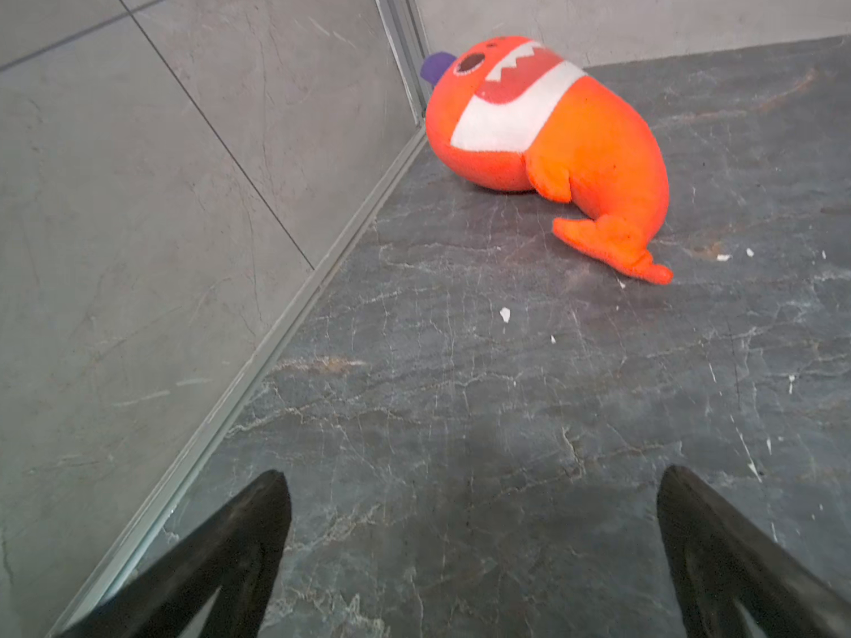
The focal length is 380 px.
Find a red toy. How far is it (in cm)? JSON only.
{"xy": [524, 125], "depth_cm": 24.3}
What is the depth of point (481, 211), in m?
0.307
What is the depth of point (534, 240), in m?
0.269
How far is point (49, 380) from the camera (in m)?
0.220
